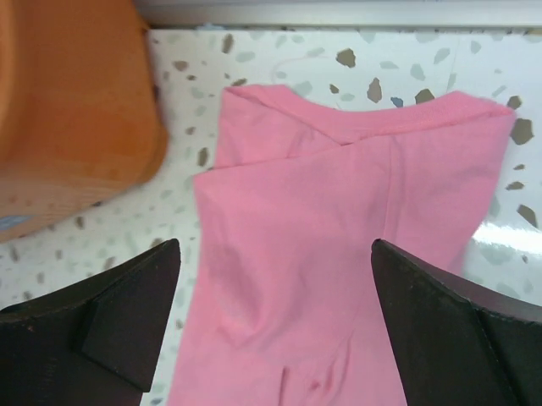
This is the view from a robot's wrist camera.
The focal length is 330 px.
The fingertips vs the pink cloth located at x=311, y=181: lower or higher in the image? lower
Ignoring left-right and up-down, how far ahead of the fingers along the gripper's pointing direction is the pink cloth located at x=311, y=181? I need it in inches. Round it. 5
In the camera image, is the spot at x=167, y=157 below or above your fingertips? above
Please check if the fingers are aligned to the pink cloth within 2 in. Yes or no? no
